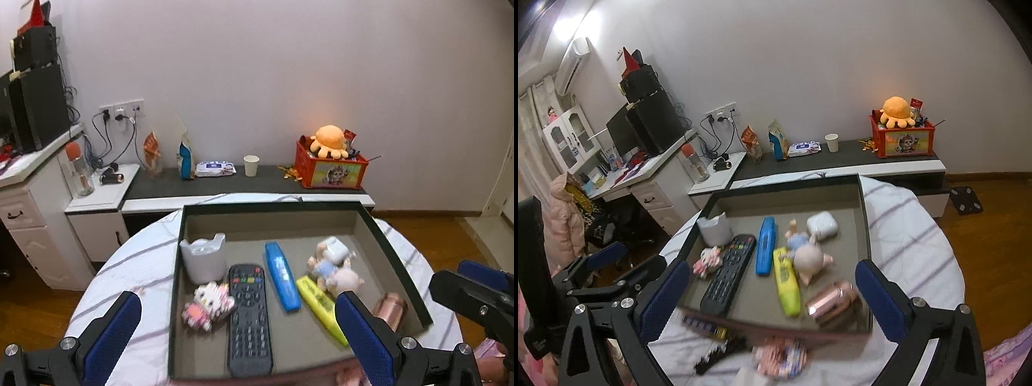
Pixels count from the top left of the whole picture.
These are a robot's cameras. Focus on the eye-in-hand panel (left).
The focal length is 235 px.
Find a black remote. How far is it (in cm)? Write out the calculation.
Pixel: (250, 319)
Endpoints: (229, 320), (269, 320)
Apparent span = 269 - 229 = 40 px
Real span: about 4.2 cm
Distance = focal length * real span / apparent span = 235 * 4.2 / 40 = 24.7 cm
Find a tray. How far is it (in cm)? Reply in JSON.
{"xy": [176, 279], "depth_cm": 23.9}
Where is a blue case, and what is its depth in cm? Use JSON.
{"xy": [281, 277], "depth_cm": 28.2}
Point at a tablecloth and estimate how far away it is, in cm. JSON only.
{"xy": [151, 360], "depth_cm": 21.1}
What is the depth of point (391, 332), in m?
0.069
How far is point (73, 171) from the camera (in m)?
0.850
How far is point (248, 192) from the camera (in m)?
1.027
